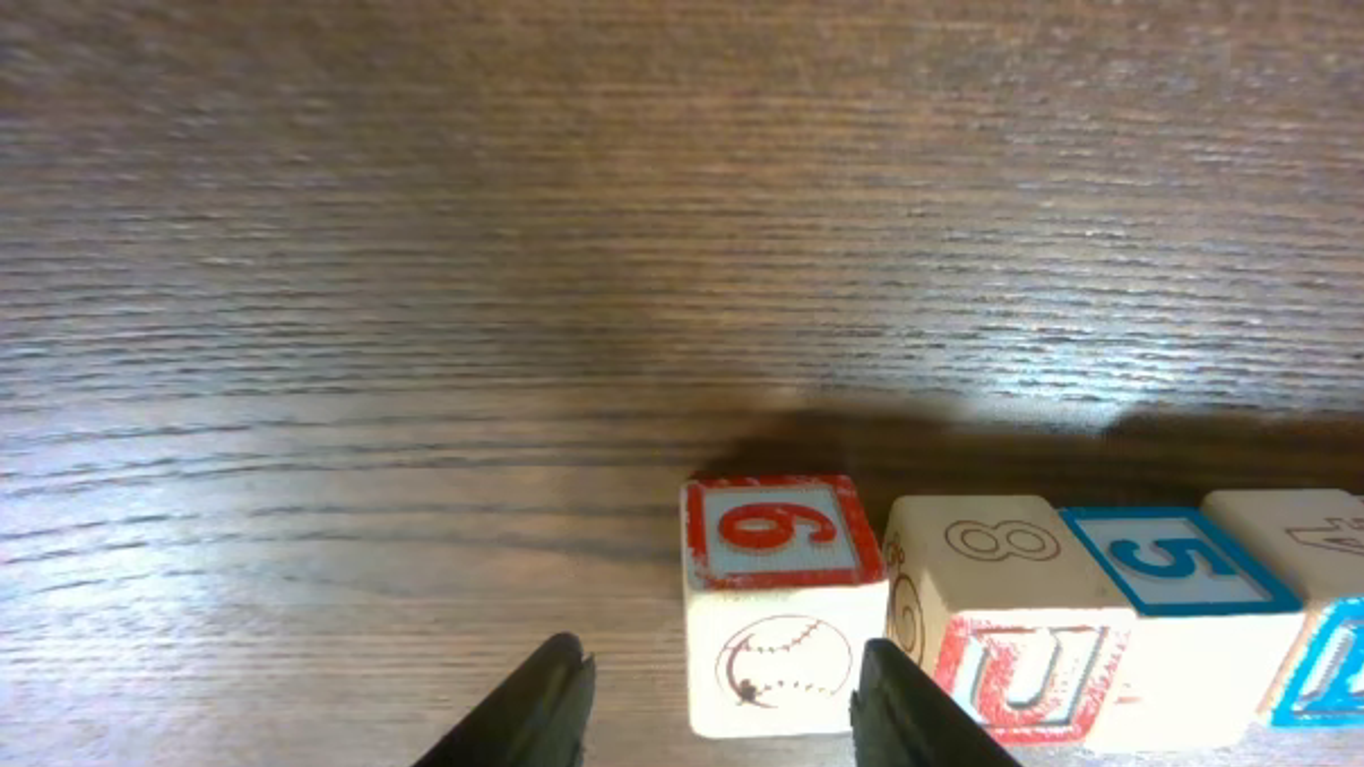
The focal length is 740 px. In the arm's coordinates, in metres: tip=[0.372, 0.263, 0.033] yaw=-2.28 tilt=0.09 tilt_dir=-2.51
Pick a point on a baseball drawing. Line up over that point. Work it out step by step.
Baseball drawing: pixel (786, 659)
Spot straight below the gripper: (710, 619)
Error right in the image ≈ 0.012 m
Error up in the image ≈ -0.007 m
Image right, in the arm's axes = (cos(yaw), sin(yaw)) = (cos(-2.28), sin(-2.28)) = (-0.651, -0.759)
Image up, in the arm's axes = (-sin(yaw), cos(yaw)) = (0.759, -0.651)
Move = error right · image right + error up · image up = 0.012 · (-0.651, -0.759) + (-0.007) · (0.759, -0.651) = (-0.013, -0.005) m
New position = tip + move = (0.372, 0.263) + (-0.013, -0.005) = (0.359, 0.258) m
Distance to move = √((-0.013)² + (-0.005)²) = 0.014 m
Lined up before the move (within 0.02 m)? 0.014 < 0.02, so yes
